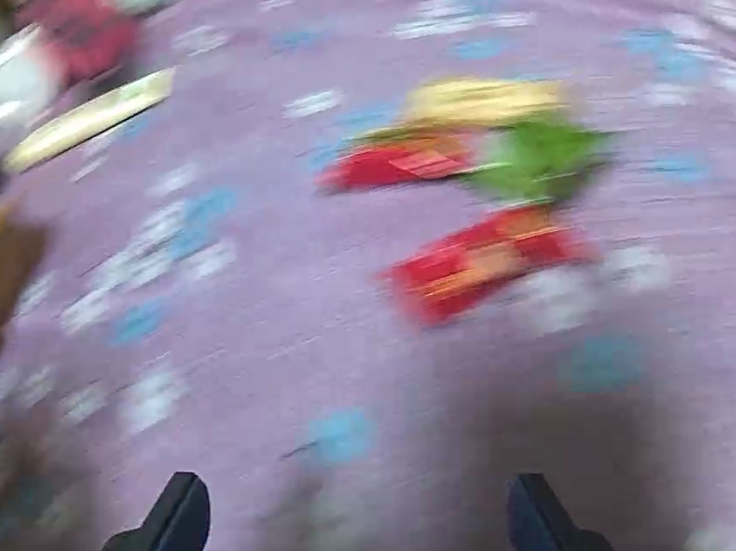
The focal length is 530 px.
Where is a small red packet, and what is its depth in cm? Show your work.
Location: (462, 269)
Edge pixels: (471, 227), (498, 287)
Size in the image = √((498 - 471)² + (287 - 227)²) = 66 px
Real size ≈ 2.4 cm
Depth = focal length · real size / size in the image = 530 · 2.4 / 66 = 19.3 cm
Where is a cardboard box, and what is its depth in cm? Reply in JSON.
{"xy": [7, 253], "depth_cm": 26.2}
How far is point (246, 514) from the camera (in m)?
0.171
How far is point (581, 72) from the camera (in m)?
0.237
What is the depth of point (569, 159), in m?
0.172
